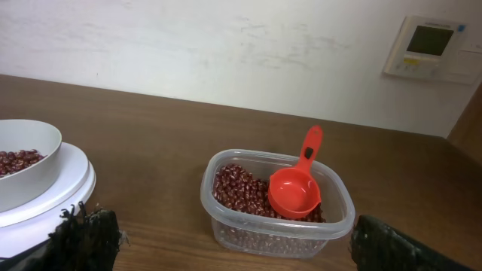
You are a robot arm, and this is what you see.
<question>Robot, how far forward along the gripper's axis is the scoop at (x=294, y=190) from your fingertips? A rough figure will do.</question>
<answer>7 in</answer>
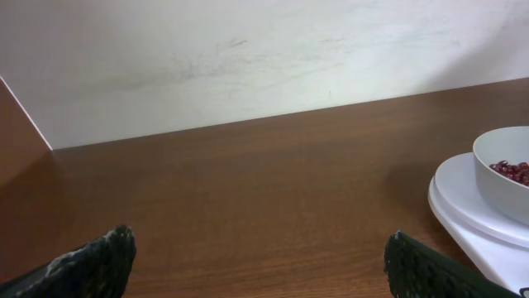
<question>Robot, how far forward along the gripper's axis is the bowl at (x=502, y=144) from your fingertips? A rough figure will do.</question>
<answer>7 in</answer>
